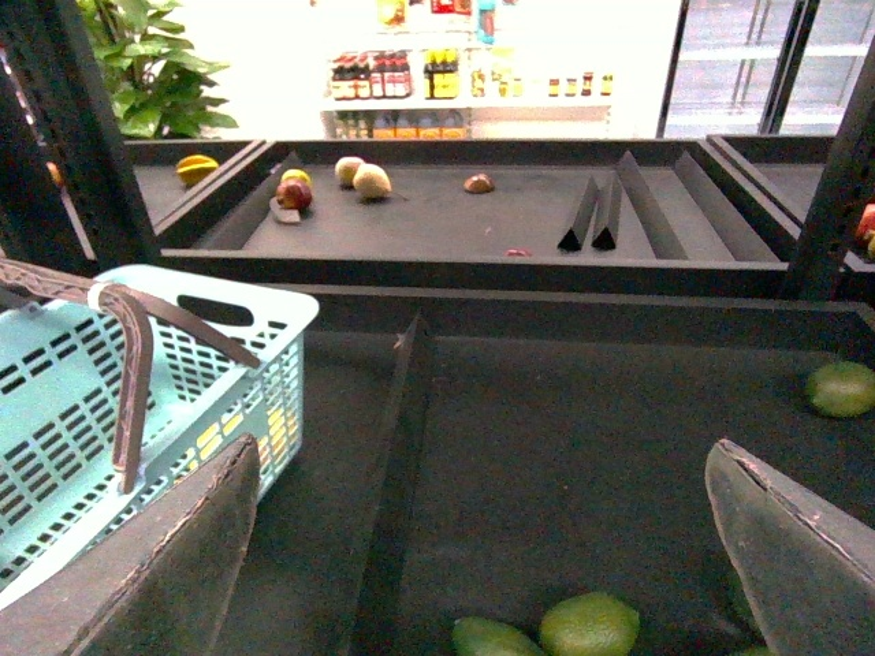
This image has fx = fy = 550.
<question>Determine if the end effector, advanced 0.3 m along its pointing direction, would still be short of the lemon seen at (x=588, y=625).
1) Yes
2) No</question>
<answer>2</answer>
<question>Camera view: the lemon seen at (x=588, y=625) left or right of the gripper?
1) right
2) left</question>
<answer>1</answer>
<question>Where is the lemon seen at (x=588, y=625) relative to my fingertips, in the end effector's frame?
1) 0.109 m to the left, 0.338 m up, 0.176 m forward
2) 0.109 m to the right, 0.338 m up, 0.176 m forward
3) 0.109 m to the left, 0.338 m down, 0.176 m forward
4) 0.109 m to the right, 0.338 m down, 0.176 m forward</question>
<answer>4</answer>
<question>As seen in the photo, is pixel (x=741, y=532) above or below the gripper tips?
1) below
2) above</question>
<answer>1</answer>
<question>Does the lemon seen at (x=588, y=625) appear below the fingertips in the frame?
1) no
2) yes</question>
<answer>2</answer>
